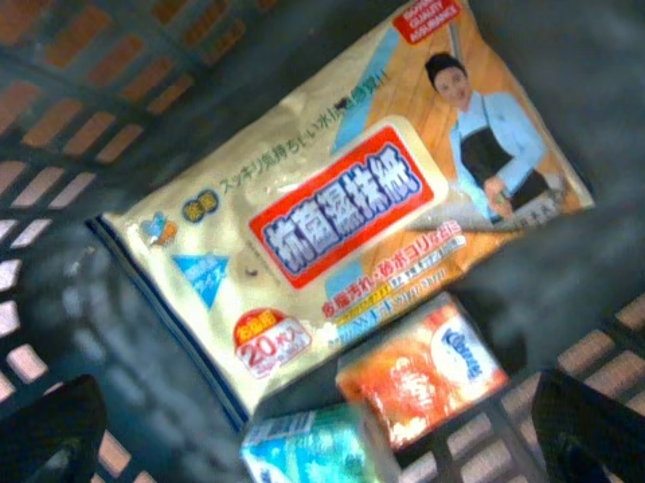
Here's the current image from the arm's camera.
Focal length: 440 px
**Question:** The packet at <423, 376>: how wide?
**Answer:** I'd say 2.6 inches.

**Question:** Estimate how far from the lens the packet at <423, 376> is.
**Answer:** Roughly 8.7 inches.

